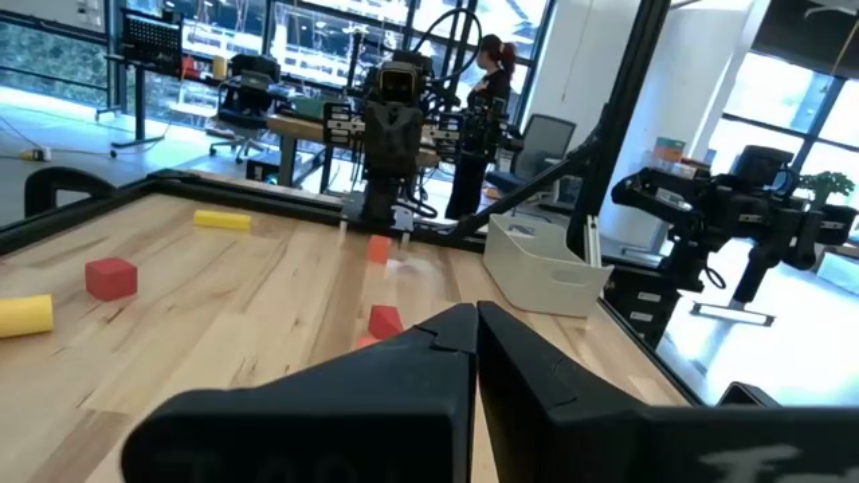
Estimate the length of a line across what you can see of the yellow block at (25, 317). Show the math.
Real size ≈ 2.7 cm
Endpoints: (23, 299), (28, 333)
Apparent size = sqrt((28 - 23)^2 + (333 - 299)^2) = 34 px
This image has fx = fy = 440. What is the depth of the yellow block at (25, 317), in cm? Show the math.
Depth = focal length * real size / apparent size = 440 * 2.7 / 34 = 34.9 cm
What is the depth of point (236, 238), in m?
0.611
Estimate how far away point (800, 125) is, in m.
4.136
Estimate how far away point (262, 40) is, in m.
3.623
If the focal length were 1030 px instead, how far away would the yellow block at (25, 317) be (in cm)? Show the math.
Depth = focal length * real size / apparent size = 1030 * 2.7 / 34 = 81.8 cm
